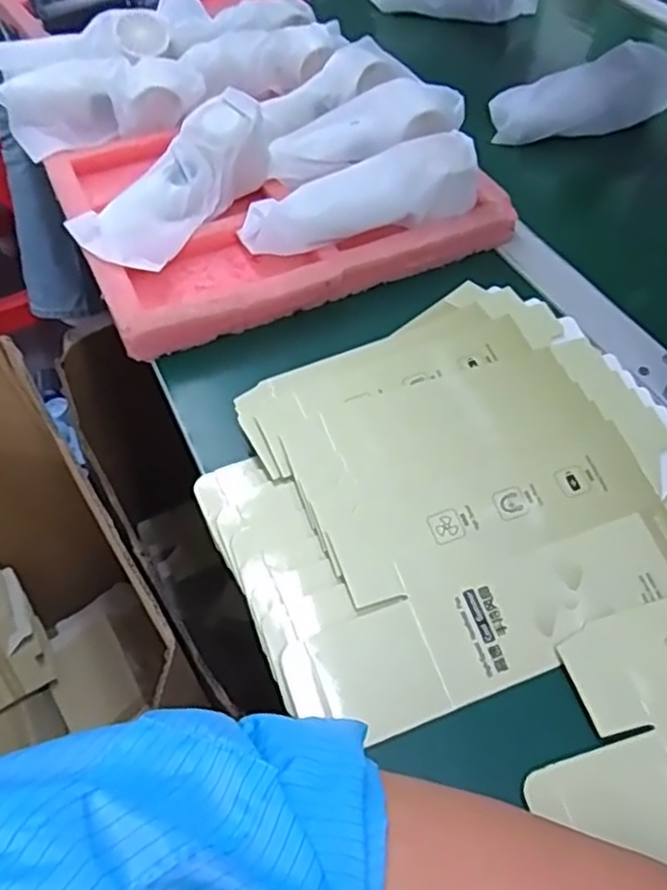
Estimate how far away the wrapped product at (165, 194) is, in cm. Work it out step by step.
Endpoints: (87, 251), (258, 102)
Physical size ~ 18.3 cm
Size in the image = sqrt((258 - 87)**2 + (251 - 102)**2) = 227 px
Focal length ~ 690 px
Distance = focal length * physical size / size in the image = 690 * 18.3 / 227 = 55.6 cm
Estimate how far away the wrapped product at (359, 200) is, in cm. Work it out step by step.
Endpoints: (238, 232), (479, 174)
Physical size ~ 19.3 cm
Size in the image = sqrt((479 - 238)**2 + (232 - 174)**2) = 248 px
Distance = focal length * physical size / size in the image = 690 * 19.3 / 248 = 53.7 cm
